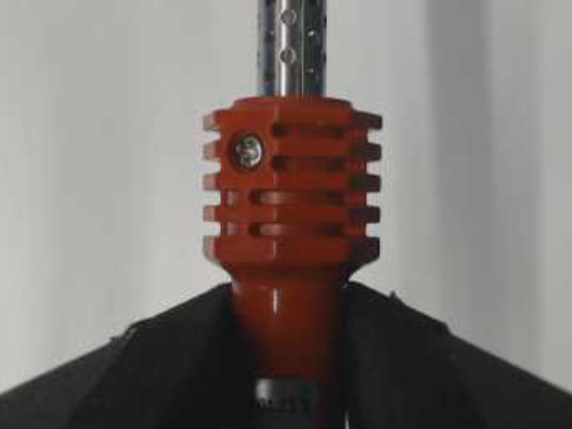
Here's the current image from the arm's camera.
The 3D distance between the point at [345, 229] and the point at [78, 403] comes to 6.2 cm.
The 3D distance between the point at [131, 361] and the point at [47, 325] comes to 11.3 cm.
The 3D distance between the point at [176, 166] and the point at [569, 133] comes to 8.3 cm.
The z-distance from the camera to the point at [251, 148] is 15.0 cm.
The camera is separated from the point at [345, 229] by 14.9 cm.
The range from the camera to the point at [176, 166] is 21.5 cm.
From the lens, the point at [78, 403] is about 9.5 cm away.
